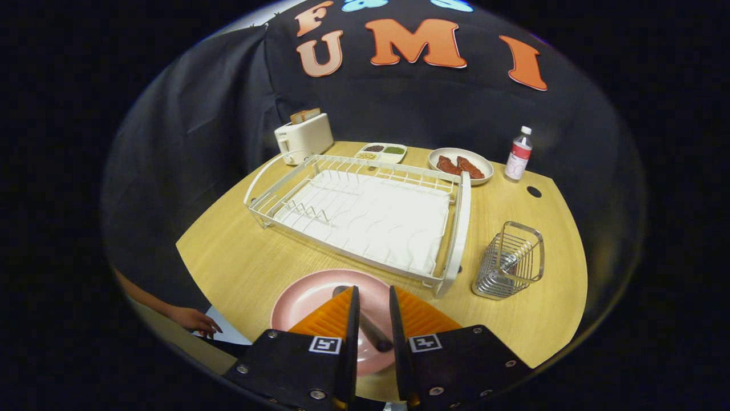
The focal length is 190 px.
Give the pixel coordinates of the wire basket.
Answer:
(509, 262)

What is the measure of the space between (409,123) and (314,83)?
1.636 ft

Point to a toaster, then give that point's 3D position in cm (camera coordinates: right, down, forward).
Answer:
(304,136), at (-20.2, -27.0, 50.8)

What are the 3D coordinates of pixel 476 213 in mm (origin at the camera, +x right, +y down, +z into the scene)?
(220, 1, 344)

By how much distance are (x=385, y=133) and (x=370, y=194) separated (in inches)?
17.20

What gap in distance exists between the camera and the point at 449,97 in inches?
18.40

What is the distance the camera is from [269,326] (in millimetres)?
201

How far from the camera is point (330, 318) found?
0.095m

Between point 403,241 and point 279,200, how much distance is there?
1.059 ft

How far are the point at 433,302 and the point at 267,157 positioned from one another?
111.0 centimetres

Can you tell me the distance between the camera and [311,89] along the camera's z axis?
0.663 meters

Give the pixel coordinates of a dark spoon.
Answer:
(365, 326)

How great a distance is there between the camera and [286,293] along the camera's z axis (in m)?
0.219

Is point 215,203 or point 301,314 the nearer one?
point 301,314

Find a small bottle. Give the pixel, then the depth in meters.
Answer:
[518,154], 0.351 meters

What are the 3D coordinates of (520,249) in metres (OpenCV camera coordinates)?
(0.225, 0.063, 0.208)

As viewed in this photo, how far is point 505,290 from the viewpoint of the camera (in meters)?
0.181

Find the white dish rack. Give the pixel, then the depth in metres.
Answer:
[365,214], 0.366 metres

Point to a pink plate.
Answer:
(307,303)

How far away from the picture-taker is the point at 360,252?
30.2 centimetres

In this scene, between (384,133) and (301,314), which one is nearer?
(301,314)

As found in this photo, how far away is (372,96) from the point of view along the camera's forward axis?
58.9 centimetres

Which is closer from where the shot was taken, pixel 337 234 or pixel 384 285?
pixel 384 285
